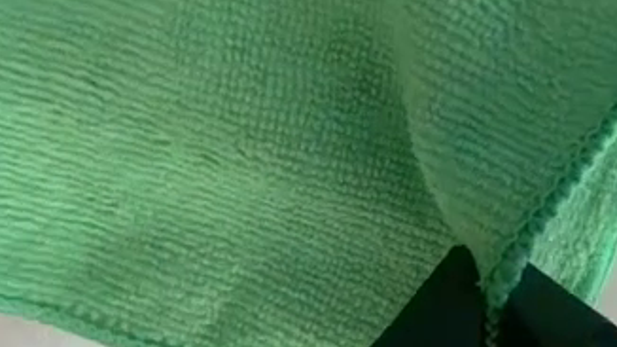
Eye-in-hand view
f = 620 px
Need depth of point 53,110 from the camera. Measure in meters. 0.126 m.
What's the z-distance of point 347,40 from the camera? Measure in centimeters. 11.5 cm.
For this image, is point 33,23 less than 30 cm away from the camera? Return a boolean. True
